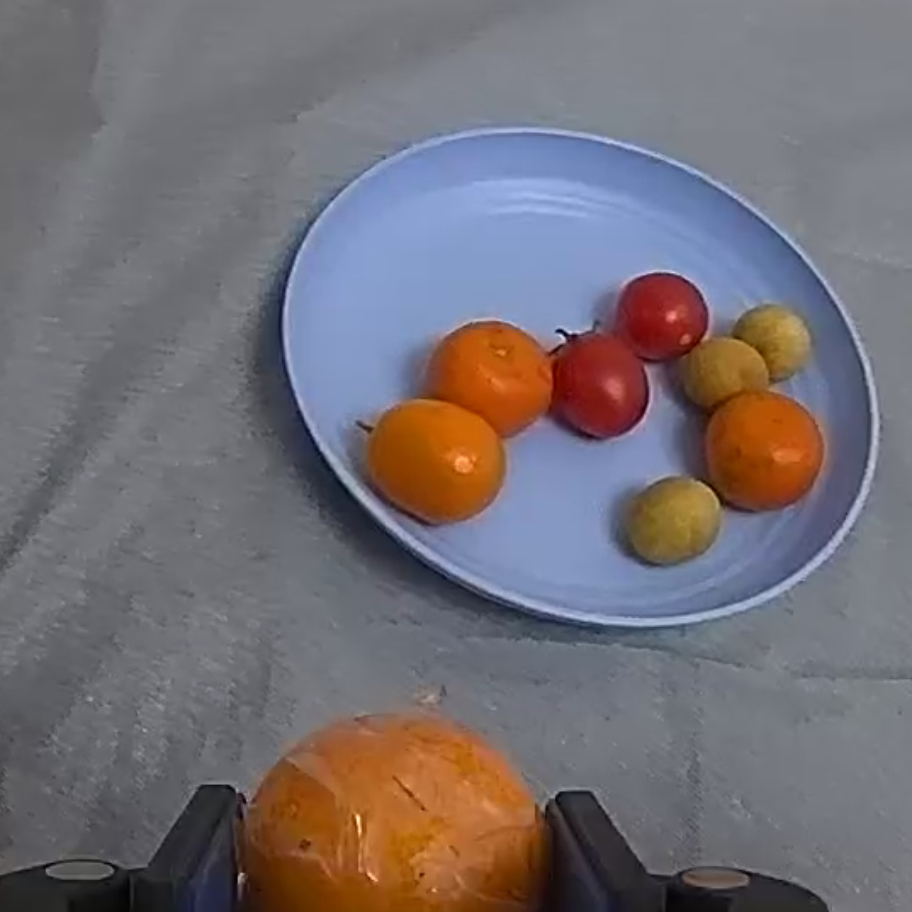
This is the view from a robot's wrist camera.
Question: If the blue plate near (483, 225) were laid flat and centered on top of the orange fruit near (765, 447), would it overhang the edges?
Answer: yes

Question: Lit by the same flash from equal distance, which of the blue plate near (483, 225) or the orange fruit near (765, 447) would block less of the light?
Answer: the orange fruit

